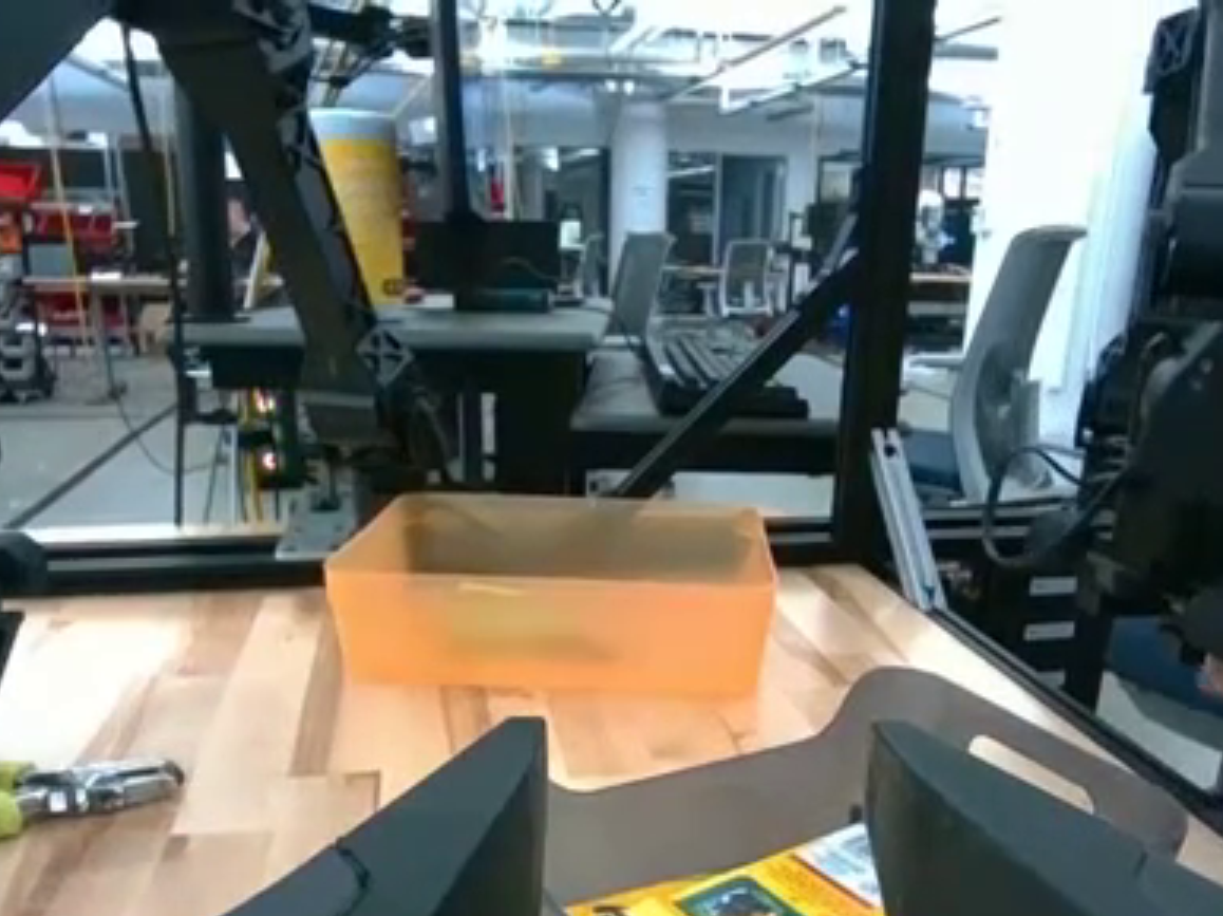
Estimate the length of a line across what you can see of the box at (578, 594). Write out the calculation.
Actual size ≈ 24.2 cm
Opposite edges: (327, 584), (770, 602)
Size in the image = sqrt((770 - 327)^2 + (602 - 584)^2) = 443 px
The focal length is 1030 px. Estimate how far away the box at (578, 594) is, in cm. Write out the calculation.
Depth = focal length * actual size / size in the image = 1030 * 24.2 / 443 = 56.3 cm
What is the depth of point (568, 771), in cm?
50.1
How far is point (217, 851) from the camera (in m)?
0.426
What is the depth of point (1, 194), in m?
3.988
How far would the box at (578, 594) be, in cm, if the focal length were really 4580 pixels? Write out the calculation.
Depth = focal length * actual size / size in the image = 4580 * 24.2 / 443 = 250.2 cm
